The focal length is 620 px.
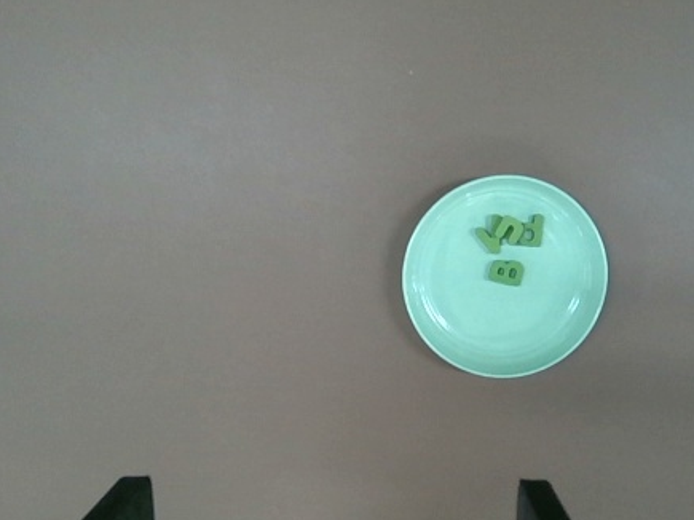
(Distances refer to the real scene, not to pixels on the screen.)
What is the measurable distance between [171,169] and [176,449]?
0.297 meters

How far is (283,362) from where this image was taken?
651 mm

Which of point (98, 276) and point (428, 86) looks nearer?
point (428, 86)

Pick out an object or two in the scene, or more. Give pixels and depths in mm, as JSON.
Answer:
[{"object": "green letters", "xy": [530, 243], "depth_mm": 607}, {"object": "green plate", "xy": [449, 307], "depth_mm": 625}]

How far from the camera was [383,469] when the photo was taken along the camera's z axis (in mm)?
654

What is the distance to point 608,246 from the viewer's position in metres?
0.614

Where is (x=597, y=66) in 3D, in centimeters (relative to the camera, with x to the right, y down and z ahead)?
(24.5, -18.9, 59.8)

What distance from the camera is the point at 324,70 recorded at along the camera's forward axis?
619mm

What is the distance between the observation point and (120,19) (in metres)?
0.630

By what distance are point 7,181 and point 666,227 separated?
0.675 meters

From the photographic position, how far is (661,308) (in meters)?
0.615

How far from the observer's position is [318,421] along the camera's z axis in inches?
25.75

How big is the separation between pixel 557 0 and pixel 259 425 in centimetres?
52.4

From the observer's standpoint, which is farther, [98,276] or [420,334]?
[98,276]

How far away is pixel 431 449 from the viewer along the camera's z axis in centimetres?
64.8

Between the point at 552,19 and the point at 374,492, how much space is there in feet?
1.693

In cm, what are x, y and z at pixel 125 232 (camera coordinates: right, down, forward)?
(-22.9, -2.8, 65.0)
